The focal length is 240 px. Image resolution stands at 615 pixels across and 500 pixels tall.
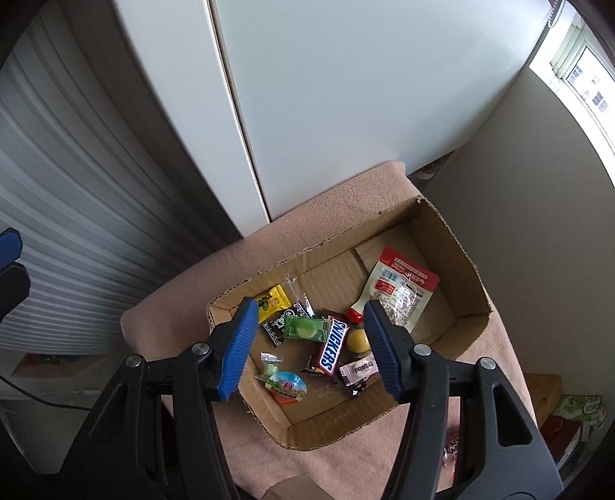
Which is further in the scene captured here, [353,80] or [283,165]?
[283,165]

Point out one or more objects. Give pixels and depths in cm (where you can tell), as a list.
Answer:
- open brown cardboard box (450, 245): 22.4 cm
- loose red-wrapped candy (452, 448)

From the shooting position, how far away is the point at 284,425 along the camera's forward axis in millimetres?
194

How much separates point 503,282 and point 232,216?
86.6cm

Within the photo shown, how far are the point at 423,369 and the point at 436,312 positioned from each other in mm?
220

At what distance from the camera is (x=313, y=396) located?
0.215 m

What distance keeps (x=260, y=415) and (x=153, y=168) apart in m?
0.312

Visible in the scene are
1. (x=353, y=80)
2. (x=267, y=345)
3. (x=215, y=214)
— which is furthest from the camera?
(x=215, y=214)

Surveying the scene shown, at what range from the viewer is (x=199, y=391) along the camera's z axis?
5.4 centimetres

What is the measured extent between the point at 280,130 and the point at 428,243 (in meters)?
0.203

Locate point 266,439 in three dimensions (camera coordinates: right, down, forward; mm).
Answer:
(-48, 222, 197)

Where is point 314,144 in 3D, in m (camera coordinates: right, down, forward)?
(0.006, -0.093, 0.210)

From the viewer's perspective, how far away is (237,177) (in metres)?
0.181

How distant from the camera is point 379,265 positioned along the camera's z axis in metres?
0.259

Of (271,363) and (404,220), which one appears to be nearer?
(271,363)

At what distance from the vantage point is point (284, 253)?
271 millimetres

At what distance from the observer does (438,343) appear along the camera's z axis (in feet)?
0.739

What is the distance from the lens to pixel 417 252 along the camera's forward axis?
27.1 centimetres
